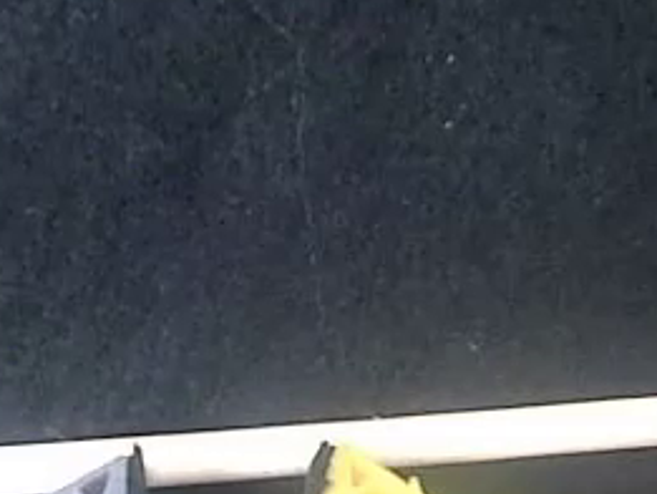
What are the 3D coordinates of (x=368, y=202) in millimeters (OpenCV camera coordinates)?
(5, -5, 133)

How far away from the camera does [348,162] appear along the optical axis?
133 mm

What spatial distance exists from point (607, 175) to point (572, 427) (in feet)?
0.097

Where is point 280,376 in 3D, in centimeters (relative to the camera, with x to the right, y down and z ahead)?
(-0.6, 1.5, 13.2)

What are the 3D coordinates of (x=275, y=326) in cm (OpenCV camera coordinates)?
(-0.6, 0.9, 13.2)

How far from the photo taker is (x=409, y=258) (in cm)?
13.4

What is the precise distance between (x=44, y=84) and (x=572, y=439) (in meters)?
0.073

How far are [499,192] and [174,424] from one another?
0.046 metres

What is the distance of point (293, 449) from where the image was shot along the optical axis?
0.432 feet

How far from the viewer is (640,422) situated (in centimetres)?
13.5

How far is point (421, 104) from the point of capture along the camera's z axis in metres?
0.135

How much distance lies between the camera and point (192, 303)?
5.16 inches

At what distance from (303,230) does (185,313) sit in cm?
1.7

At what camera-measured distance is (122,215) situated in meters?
0.131

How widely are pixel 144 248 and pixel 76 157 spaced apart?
13mm

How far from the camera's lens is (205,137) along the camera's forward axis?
13.2 cm

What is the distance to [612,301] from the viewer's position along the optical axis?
0.136m

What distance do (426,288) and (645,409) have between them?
0.029m
